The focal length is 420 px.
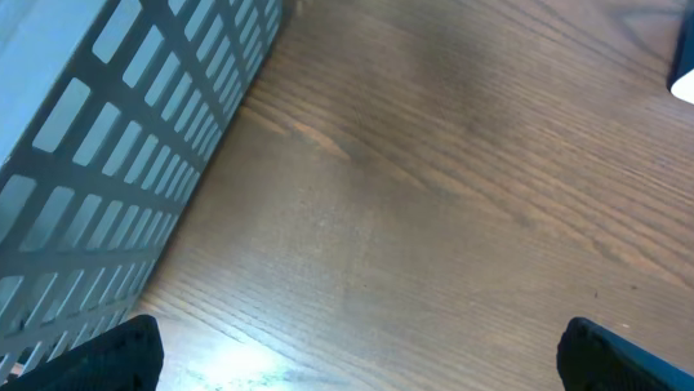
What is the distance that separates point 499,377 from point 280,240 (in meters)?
0.227

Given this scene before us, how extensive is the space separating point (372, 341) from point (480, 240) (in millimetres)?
133

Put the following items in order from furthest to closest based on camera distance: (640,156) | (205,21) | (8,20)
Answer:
(640,156) → (8,20) → (205,21)

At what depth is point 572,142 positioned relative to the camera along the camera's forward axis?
1.314 ft

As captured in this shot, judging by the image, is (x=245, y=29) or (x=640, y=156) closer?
(x=245, y=29)

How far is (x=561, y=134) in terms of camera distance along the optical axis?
1.315 feet

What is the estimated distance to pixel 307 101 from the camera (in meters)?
0.391

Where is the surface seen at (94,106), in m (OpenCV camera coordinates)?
(-0.091, -0.032, 0.153)

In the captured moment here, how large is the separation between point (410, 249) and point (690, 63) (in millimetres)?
325

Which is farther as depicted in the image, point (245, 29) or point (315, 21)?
point (315, 21)

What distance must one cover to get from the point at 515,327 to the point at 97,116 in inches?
13.99

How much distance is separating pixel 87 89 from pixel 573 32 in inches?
17.40

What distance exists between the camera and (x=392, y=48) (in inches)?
15.93

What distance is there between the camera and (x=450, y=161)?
0.390m

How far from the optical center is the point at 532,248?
1.254 feet

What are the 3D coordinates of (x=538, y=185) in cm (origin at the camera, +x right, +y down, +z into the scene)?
(18.2, -1.0, 39.2)

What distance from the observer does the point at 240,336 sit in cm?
35.6

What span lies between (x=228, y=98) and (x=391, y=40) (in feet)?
0.598

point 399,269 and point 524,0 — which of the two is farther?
point 524,0

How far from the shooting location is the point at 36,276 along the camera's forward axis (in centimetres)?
16.7

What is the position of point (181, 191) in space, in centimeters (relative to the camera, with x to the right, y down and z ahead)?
(-11.8, -0.3, 30.0)

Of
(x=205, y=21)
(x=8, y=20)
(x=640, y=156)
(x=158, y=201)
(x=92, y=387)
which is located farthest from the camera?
(x=640, y=156)

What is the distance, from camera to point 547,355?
14.48 inches
